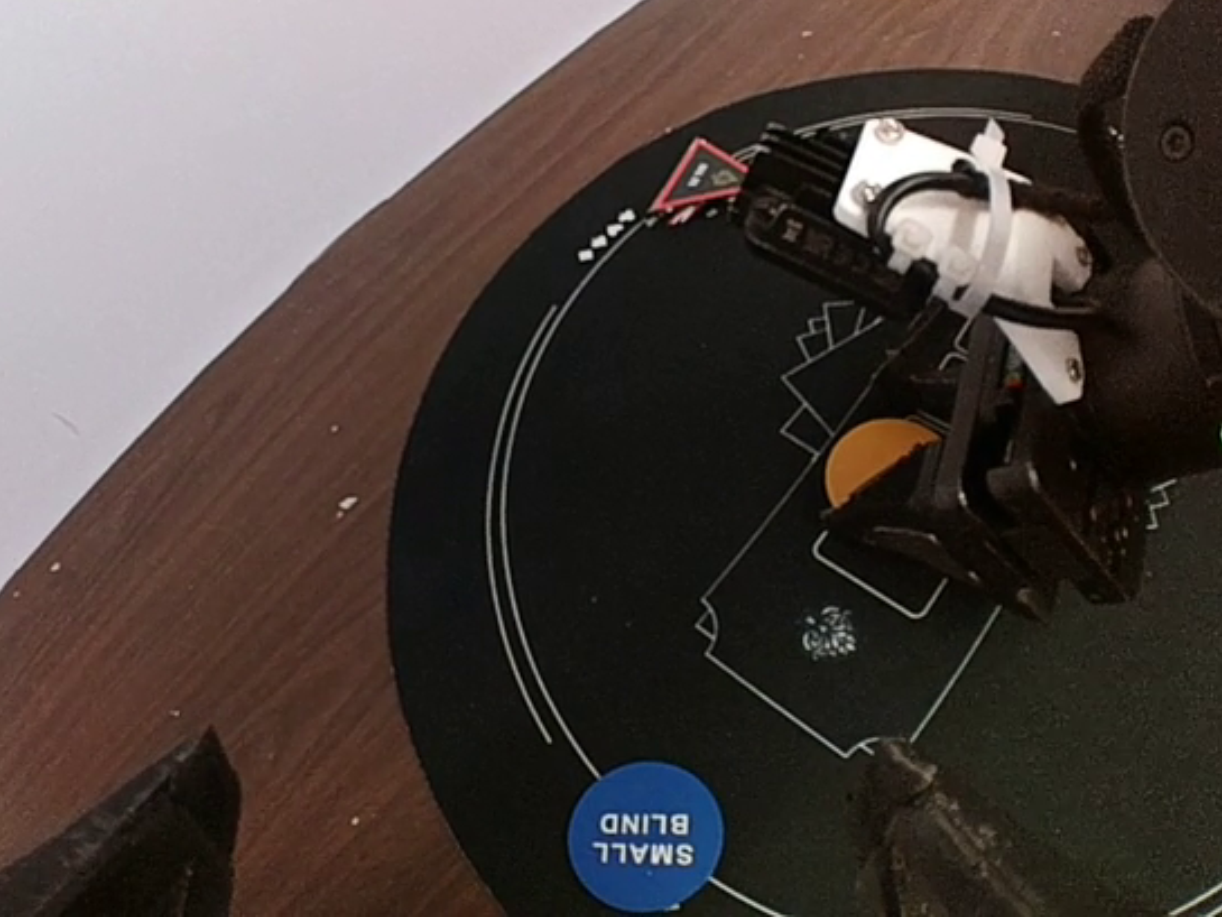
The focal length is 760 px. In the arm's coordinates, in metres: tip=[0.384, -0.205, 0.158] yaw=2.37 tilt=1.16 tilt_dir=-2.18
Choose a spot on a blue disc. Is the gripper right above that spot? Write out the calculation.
Blue disc: at (646, 826)
Where the gripper would land: (702, 868)
Error right in the image ≈ -0.016 m
Error up in the image ≈ 0.015 m
Image right, in the arm's axes = (cos(yaw), sin(yaw)) = (cos(2.37), sin(2.37)) = (-0.717, 0.697)
Image up, in the arm's axes = (-sin(yaw), cos(yaw)) = (-0.697, -0.717)
Move = error right · image right + error up · image up = -0.016 · (-0.717, 0.697) + 0.015 · (-0.697, -0.717) = (0.001, -0.022) m
Goal = tip + move = (0.384, -0.205) + (0.001, -0.022) = (0.385, -0.227) m
Distance to move = √(0.001² + (-0.022)²) = 0.022 m
Lined up (within 0.02 m)? 0.022 ≥ 0.02, so no
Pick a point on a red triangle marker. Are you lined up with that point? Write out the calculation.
Red triangle marker: at (707, 176)
Where the gripper would land: (702, 868)
Error right in the image ≈ 0.044 m
Error up in the image ≈ 0.308 m
Image right, in the arm's axes = (cos(yaw), sin(yaw)) = (cos(2.37), sin(2.37)) = (-0.717, 0.697)
Image up, in the arm's axes = (-sin(yaw), cos(yaw)) = (-0.697, -0.717)
Move = error right · image right + error up · image up = 0.044 · (-0.717, 0.697) + 0.308 · (-0.697, -0.717) = (-0.246, -0.190) m
Goal = tip + move = (0.384, -0.205) + (-0.246, -0.190) = (0.138, -0.395) m
Distance to move = √((-0.246)² + (-0.190)²) = 0.311 m
Lined up (within 0.02 m)? 0.311 ≥ 0.02, so no
